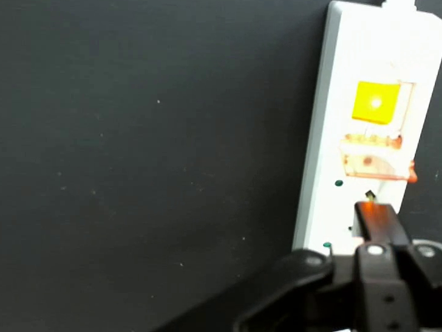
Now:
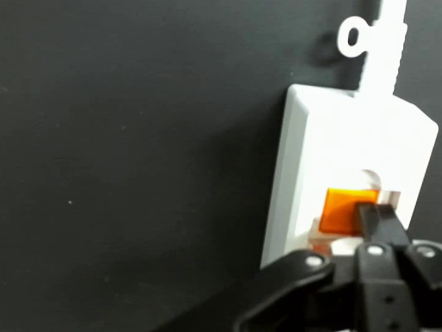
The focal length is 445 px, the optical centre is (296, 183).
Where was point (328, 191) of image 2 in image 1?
[359, 84]
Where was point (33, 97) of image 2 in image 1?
[132, 11]
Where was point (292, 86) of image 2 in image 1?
[332, 2]
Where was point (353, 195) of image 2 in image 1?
[381, 86]
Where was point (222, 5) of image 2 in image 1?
out of view
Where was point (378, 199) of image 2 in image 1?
[400, 90]
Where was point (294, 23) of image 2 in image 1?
out of view
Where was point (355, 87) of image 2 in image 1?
out of view
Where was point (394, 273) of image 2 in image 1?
on the gripper
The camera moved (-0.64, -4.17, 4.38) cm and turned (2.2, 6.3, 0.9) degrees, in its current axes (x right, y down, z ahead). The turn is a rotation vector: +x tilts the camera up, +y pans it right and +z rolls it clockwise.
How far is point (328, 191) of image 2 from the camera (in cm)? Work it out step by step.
Match in image 1: (359, 84)
Lens distortion: small
With the camera's turn undone = (359, 84) rotated by (-2.2, -6.3, -0.9) degrees = (308, 102)
Disparity in y = 102 - 191 = -89 px
Pixels from centre = 102 - 183 = -81 px
Depth = (focal length × move down - pixels from centre × move ahead) / disparity = (445 × (-4.17) - (-81) × 4.38) / (-89) = (-1855.65 - (-354.78)) / (-89) = -1500.87 / (-89) = 16.9 cm
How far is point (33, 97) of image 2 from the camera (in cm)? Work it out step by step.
Match in image 1: (132, 11)
Lens distortion: small
With the camera's turn undone = (132, 11) rotated by (-2.2, -6.3, -0.9) degrees = (74, 26)
Disparity in y = 26 - 97 = -71 px
Pixels from centre = 26 - 183 = -157 px
Depth = (focal length × move down - pixels from centre × move ahead) / disparity = (445 × (-4.17) - (-157) × 4.38) / (-71) = (-1855.65 - (-687.66)) / (-71) = -1167.99 / (-71) = 16.5 cm
